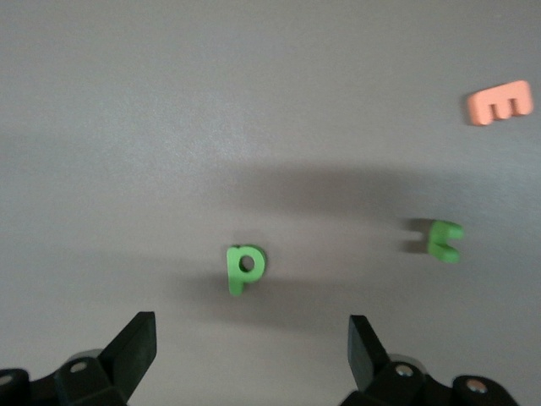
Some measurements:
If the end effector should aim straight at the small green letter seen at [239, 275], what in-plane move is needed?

left: 1.2cm / up: 1.1cm

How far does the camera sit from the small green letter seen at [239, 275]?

22.0cm

